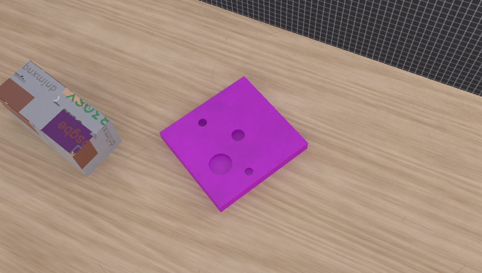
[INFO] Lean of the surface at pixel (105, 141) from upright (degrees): 0
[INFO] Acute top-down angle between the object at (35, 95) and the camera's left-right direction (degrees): 39
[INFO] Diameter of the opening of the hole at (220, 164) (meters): 0.02
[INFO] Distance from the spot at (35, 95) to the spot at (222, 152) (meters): 0.18
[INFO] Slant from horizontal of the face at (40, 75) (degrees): 0
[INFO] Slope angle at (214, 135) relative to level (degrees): 0
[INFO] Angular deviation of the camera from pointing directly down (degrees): 28
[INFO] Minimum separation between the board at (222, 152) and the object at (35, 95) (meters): 0.04
